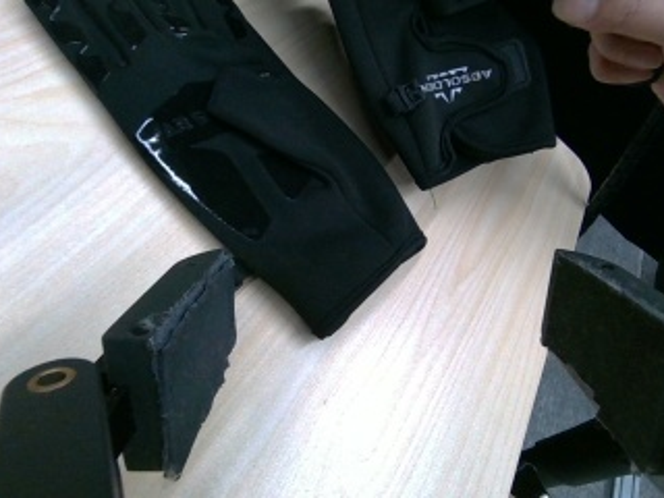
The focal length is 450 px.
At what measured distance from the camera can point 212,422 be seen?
0.508ft

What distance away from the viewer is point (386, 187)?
0.21 meters

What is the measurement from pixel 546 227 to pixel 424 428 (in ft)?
0.56

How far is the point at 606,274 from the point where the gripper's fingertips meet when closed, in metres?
0.05

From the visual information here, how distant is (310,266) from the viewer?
0.18m

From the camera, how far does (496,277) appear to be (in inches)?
9.76

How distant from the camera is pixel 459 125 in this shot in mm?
220

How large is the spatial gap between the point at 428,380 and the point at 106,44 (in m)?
0.20

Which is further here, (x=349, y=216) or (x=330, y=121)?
(x=330, y=121)

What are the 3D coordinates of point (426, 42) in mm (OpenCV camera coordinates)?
(46, -101, 217)

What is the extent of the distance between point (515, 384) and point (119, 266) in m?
0.19

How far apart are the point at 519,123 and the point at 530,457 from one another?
1.181 ft

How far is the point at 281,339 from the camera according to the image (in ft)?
0.58

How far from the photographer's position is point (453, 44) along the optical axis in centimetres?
21.8

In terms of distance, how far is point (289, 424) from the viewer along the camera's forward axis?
0.17m

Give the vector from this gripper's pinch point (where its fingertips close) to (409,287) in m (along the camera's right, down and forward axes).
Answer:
(0.023, 0.011, 0.104)

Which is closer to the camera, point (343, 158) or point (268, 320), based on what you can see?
point (268, 320)

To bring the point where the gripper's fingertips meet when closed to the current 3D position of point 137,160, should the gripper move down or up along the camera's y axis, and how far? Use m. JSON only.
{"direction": "up", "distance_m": 0.043}

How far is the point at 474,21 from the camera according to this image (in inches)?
8.82

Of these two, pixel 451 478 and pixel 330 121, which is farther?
pixel 330 121

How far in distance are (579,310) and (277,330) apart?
0.12m

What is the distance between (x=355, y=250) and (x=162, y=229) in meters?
0.08

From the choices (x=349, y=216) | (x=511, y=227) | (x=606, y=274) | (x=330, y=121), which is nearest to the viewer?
(x=606, y=274)

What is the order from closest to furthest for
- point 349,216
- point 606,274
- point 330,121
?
point 606,274, point 349,216, point 330,121

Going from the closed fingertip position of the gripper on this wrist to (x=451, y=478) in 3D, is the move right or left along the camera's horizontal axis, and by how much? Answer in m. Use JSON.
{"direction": "right", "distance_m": 0.035}

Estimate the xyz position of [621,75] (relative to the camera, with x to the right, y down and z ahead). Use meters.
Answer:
(0.156, -0.094, 0.235)

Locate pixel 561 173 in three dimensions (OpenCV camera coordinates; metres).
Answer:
(0.170, -0.056, 0.327)
